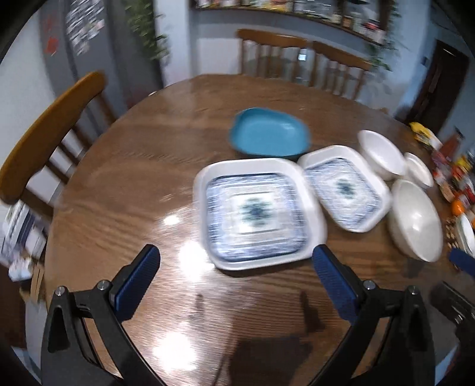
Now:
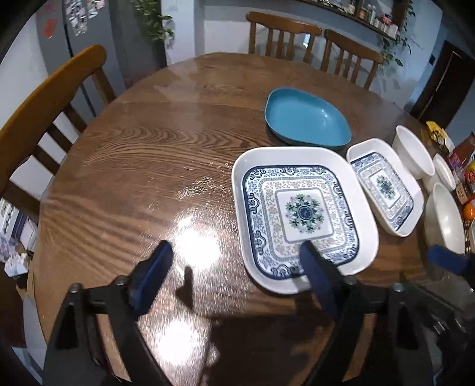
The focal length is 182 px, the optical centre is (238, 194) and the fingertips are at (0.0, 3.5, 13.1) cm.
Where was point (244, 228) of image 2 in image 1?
[202, 223]
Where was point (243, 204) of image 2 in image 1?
[203, 206]
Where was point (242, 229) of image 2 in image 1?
[201, 224]
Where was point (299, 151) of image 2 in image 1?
[254, 163]
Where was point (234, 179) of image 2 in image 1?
[198, 187]
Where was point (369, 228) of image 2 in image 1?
[314, 225]
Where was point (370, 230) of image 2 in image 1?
[316, 226]
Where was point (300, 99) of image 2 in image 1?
[267, 117]
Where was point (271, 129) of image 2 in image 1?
[234, 146]
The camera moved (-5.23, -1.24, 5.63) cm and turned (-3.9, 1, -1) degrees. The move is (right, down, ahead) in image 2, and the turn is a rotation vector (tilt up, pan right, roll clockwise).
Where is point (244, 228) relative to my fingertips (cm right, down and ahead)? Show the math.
In image 1: (202, 223)
Lens distortion: small
Corrected for the turn = (202, 223) rotated by (3.9, -1, 1) degrees = (199, 210)
Shift in x = 199 - 244 = -45 px
Pixels from centre = 199 - 238 = -39 px
Depth = (focal length × move right - pixels from centre × move ahead) / shift = (182 × (-5.23) - (-39) × 5.63) / (-45) = (-951.86 - (-219.57)) / (-45) = -732.29 / (-45) = 16.3 cm
Right of the camera = (x - centre x) × depth / focal length = (244 - 238) × 16.3 / 182 = 0.5 cm
Down from the camera = (y - centre y) × depth / focal length = (228 - 194) × 16.3 / 182 = 3.0 cm
Offset = (right, down, depth) - fingertips = (0.5, 3.0, 16.3) - (0.0, 3.5, 13.1) = (0.5, -0.5, 3.2) cm
Is that point where the fingertips would close? no
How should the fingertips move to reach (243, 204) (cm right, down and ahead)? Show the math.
In image 1: (203, 206)
Lens distortion: small
Corrected for the turn = (203, 206) rotated by (3.9, -1, 1) degrees = (200, 193)
Shift in x = 200 - 243 = -43 px
Pixels from centre = 200 - 238 = -38 px
Depth = (focal length × move right - pixels from centre × move ahead) / shift = (182 × (-5.23) - (-38) × 5.63) / (-43) = (-951.86 - (-213.94)) / (-43) = -737.92 / (-43) = 17.2 cm
Right of the camera = (x - centre x) × depth / focal length = (243 - 238) × 17.2 / 182 = 0.5 cm
Down from the camera = (y - centre y) × depth / focal length = (204 - 194) × 17.2 / 182 = 0.9 cm
Offset = (right, down, depth) - fingertips = (0.5, 0.9, 17.2) - (0.0, 3.5, 13.1) = (0.5, -2.6, 4.1) cm
Is that point where the fingertips would close? no
